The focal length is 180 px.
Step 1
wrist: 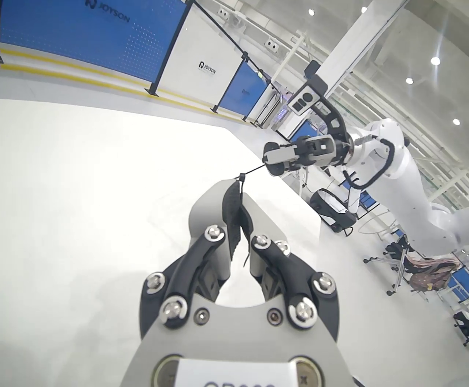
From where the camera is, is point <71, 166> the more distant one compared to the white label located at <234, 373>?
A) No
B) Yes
B
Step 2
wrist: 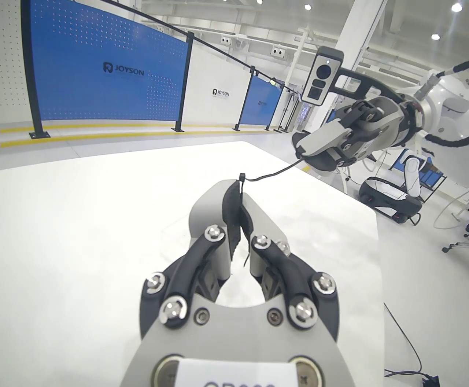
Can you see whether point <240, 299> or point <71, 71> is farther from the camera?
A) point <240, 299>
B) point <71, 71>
B
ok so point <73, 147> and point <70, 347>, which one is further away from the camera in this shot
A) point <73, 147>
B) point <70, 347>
A
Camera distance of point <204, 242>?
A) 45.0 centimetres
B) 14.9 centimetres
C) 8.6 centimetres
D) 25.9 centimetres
C
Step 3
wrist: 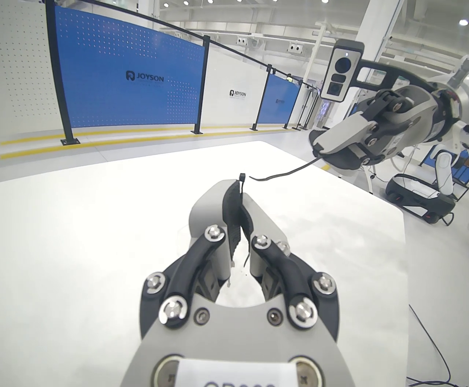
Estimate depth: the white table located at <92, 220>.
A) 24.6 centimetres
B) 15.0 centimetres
A
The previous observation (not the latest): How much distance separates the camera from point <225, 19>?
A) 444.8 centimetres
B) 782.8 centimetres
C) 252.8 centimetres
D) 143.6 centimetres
A
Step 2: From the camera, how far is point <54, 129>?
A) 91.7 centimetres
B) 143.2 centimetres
B
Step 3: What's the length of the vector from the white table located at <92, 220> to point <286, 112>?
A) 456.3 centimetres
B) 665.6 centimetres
A
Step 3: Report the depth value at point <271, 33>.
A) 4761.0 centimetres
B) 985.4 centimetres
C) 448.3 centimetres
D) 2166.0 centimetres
C
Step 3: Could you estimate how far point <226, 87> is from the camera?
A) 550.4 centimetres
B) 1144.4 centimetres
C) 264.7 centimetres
C
